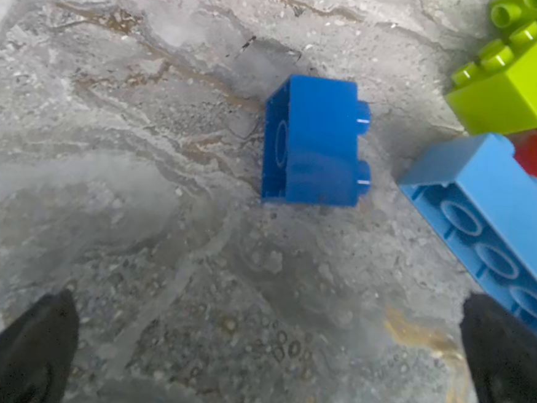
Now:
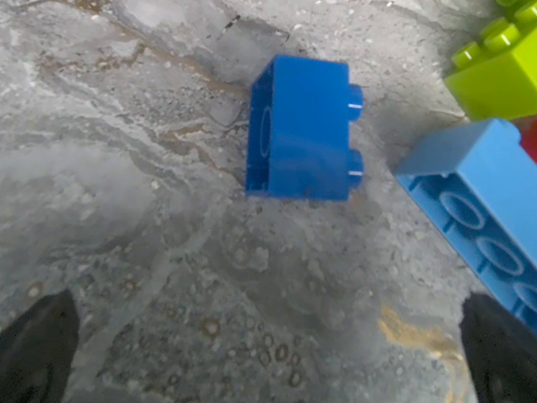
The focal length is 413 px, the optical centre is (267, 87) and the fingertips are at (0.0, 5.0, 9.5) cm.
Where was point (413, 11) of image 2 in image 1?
[416, 32]
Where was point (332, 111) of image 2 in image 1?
[343, 126]
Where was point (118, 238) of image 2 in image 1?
[145, 240]
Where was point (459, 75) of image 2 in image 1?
[458, 92]
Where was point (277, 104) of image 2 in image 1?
[293, 119]
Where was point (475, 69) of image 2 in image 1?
[472, 87]
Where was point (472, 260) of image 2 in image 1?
[471, 265]
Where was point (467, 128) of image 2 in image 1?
[466, 142]
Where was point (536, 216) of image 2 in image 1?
[529, 224]
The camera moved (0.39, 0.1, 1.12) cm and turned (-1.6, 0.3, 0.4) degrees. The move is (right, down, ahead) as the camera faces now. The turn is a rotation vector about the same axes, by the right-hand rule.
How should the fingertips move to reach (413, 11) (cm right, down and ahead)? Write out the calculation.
Same point in image 1: (416, 32)
Lens distortion: small
Corrected for the turn = (416, 32) rotated by (1.6, -0.3, -0.4) degrees = (414, 19)
Shift in y = 19 − 11 = 8 px, too small to triangulate
Depth ≈ 15.0 cm
Right of the camera ≈ 5.3 cm
Down from the camera ≈ -2.6 cm
Offset = (right, down, depth) − fingertips = (5.3, -2.6, 15.0) − (0.0, 5.0, 9.5) = (5.3, -7.6, 5.5) cm
Between the fingers? no
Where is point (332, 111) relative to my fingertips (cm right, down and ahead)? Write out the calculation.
Same point in image 1: (343, 126)
Lens distortion: small
Corrected for the turn = (343, 126) rotated by (1.6, -0.3, -0.4) degrees = (341, 114)
Shift in x = 341 − 332 = 9 px, too small to triangulate
Depth ≈ 9.9 cm
Right of the camera = (x − centre x) × depth ÷ focal length = (332 − 267) × 9.9 ÷ 413 = 1.6 cm
Down from the camera = (y − centre y) × depth ÷ focal length = (111 − 87) × 9.9 ÷ 413 = 0.6 cm
Offset = (right, down, depth) − fingertips = (1.6, 0.6, 9.9) − (0.0, 5.0, 9.5) = (1.6, -4.4, 0.4) cm
Between the fingers? no
